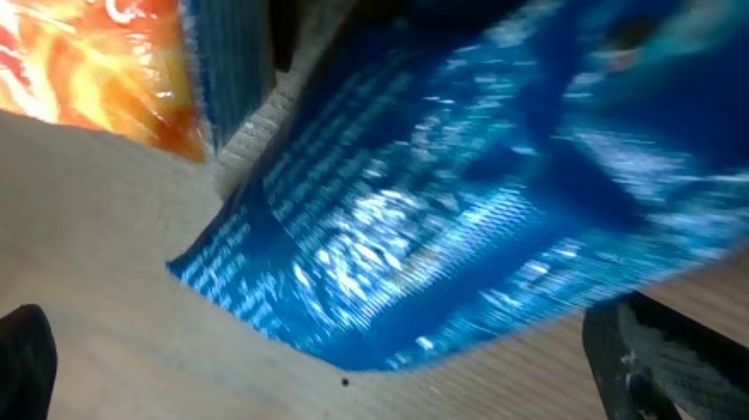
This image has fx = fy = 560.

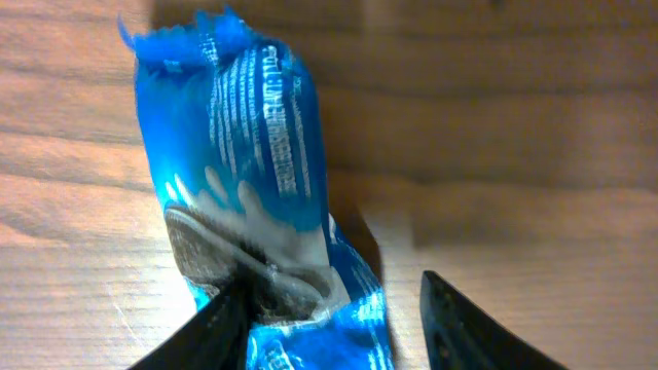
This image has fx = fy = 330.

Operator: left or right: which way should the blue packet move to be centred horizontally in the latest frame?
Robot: Right.
